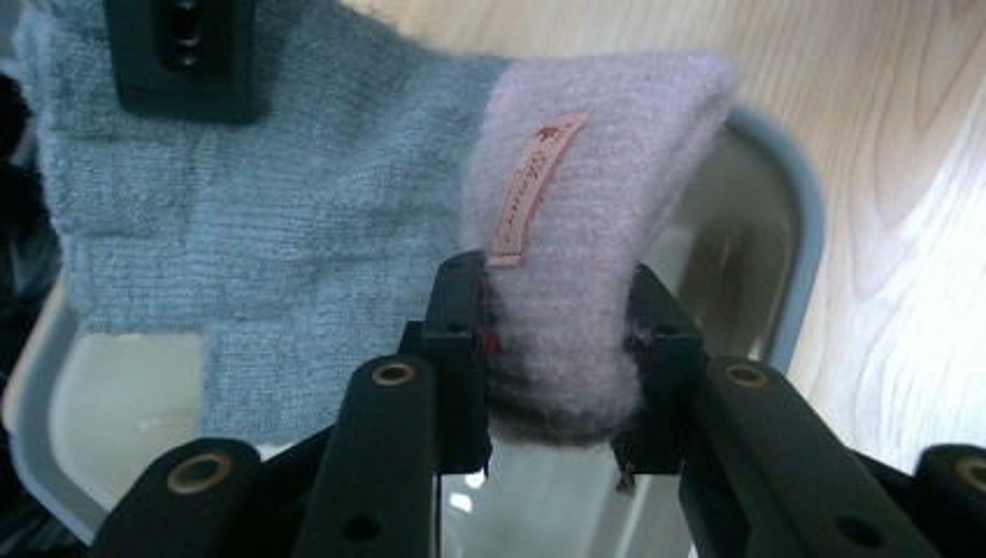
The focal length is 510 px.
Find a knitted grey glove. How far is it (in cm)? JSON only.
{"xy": [233, 210], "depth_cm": 10.9}
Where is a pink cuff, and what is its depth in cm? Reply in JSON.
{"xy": [582, 268], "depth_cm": 8.9}
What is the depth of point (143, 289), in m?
0.108
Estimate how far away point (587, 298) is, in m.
0.087
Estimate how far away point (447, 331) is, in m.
0.075
